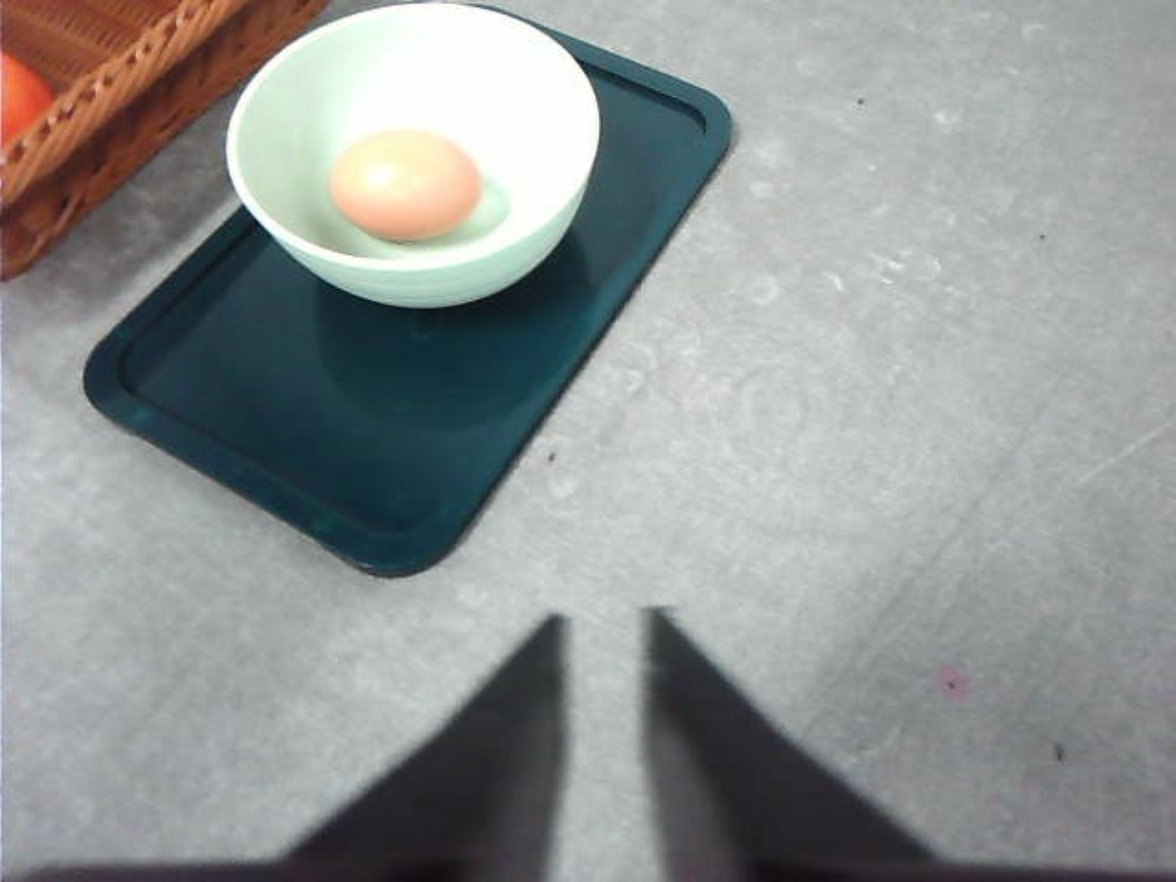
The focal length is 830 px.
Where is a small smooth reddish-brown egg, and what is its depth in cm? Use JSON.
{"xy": [407, 184], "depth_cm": 31.7}
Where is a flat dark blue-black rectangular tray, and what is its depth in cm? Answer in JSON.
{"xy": [407, 414], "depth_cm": 31.6}
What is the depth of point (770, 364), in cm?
33.4
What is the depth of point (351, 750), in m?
0.27
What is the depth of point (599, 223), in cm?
36.2
